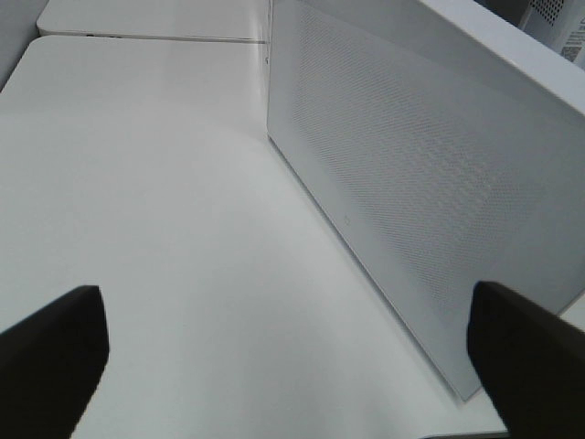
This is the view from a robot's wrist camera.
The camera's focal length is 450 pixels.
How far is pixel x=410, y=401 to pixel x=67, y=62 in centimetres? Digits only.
59.3

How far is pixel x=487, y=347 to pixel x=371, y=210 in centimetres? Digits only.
27.1

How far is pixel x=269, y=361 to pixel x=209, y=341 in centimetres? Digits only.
5.1

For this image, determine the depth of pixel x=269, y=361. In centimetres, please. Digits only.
36.1

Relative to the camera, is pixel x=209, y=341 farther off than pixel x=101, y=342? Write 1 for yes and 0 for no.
1

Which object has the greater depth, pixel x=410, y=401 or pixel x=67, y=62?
pixel x=67, y=62

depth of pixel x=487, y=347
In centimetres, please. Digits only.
11.2

